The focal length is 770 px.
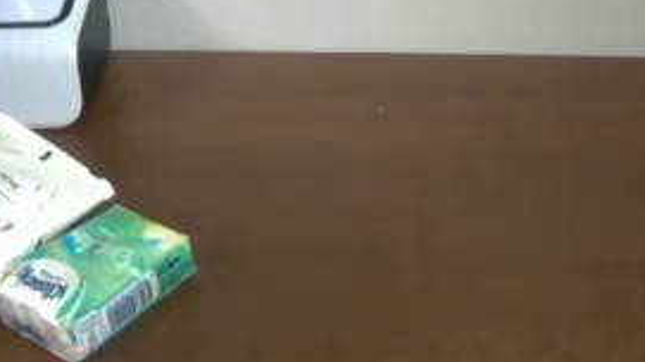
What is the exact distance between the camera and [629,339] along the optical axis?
0.34 meters

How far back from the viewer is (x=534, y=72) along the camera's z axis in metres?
0.59

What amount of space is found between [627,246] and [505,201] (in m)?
0.07

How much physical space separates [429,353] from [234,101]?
27.9 cm

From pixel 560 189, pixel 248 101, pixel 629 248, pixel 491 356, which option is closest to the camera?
pixel 491 356

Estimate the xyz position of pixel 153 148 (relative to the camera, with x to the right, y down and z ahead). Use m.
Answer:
(-0.106, -0.021, 0.504)

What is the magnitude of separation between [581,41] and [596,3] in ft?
0.11

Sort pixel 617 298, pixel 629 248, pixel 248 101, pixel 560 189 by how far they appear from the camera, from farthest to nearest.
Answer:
pixel 248 101 > pixel 560 189 > pixel 629 248 > pixel 617 298

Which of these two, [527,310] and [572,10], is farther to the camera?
[572,10]

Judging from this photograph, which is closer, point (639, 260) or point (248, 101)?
point (639, 260)

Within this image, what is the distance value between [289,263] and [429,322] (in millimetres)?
82

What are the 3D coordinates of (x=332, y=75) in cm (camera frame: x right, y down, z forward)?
(0.9, -8.2, 59.5)

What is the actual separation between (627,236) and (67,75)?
356mm

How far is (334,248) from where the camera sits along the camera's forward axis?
0.41 m

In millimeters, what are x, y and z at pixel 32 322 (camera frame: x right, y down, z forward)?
(-123, 60, 344)

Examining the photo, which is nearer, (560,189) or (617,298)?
(617,298)

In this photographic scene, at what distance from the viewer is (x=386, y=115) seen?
0.53 metres

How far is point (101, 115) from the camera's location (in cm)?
54.6

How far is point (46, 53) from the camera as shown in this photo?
500 millimetres

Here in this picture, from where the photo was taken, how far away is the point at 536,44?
613mm

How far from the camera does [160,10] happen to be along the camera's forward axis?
2.056 feet

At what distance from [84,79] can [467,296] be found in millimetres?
306

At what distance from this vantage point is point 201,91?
0.58m
